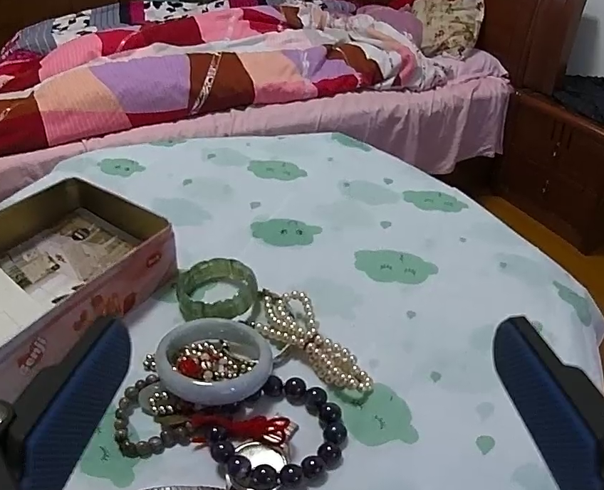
Depth estimate for point (x=70, y=376), please. 0.08 meters.
Where along the depth axis is point (x=359, y=330), counting from the camera? 0.31 meters.
Determine the additional camera distance of point (x=487, y=142) over point (x=221, y=189). 1.06 meters.
Which has the larger depth value, point (x=206, y=157) or point (x=515, y=26)? Point (x=515, y=26).
Estimate the distance between the camera and point (x=282, y=48). 1.27 meters.
